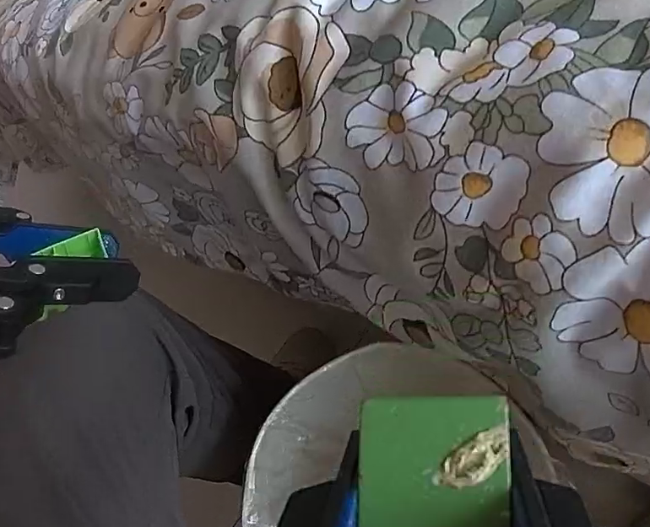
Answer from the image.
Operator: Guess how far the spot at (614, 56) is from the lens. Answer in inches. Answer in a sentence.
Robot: The spot at (614, 56) sits 6.9 in from the camera.
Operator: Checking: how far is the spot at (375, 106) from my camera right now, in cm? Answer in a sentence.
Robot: The camera sees the spot at (375, 106) at a depth of 23.5 cm.
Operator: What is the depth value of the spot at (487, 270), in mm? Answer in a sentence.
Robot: In camera coordinates, the spot at (487, 270) has a depth of 217 mm.
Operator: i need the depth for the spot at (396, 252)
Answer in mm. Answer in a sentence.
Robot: From the viewpoint of this photo, the spot at (396, 252) is 252 mm away.
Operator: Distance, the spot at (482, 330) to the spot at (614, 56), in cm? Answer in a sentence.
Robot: The distance of the spot at (482, 330) from the spot at (614, 56) is about 14.3 cm.
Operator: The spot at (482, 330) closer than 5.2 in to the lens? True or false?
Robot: false
